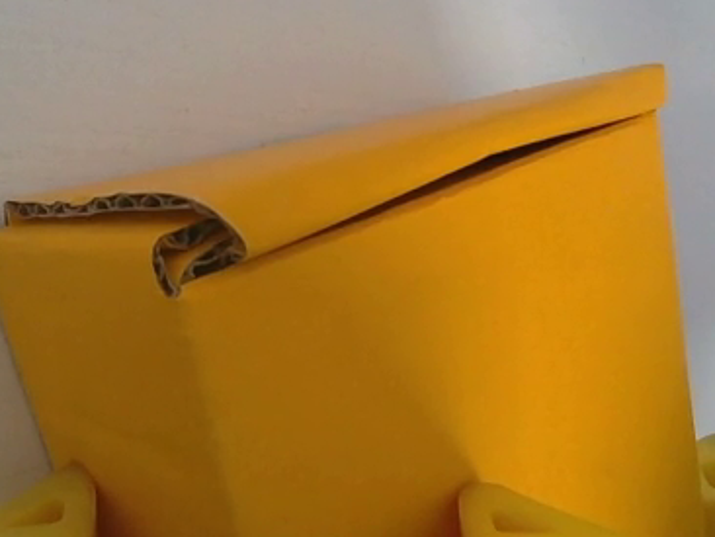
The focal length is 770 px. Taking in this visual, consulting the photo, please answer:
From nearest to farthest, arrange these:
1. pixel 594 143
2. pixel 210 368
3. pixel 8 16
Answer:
pixel 210 368
pixel 8 16
pixel 594 143

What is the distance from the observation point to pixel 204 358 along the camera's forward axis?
0.064 meters

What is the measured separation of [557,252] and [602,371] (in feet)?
0.080

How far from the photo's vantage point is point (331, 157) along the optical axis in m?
0.078

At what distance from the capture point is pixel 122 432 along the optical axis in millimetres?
75

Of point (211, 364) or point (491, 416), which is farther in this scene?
point (491, 416)

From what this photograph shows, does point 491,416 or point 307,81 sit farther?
point 307,81

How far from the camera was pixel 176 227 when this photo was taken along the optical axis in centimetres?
6.6

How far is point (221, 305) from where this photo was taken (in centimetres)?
6.5

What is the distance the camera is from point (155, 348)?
67mm

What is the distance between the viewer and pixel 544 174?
10.0 centimetres

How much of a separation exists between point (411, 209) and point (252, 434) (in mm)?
30

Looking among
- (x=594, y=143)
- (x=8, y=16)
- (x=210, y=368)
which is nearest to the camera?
(x=210, y=368)

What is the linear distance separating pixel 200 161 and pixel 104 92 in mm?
17

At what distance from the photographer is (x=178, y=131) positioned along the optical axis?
0.354 feet

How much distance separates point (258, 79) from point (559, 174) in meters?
0.048

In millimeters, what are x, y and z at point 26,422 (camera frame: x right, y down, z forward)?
(-41, 19, 91)

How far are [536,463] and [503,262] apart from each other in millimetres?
29

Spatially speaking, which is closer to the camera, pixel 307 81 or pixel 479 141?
pixel 479 141

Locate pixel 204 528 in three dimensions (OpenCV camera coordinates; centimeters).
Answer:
(-1.4, 2.4, 7.0)

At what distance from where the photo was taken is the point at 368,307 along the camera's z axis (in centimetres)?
7.8

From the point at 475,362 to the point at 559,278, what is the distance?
2.2cm

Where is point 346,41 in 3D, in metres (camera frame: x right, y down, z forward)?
(-0.002, -0.040, 0.136)
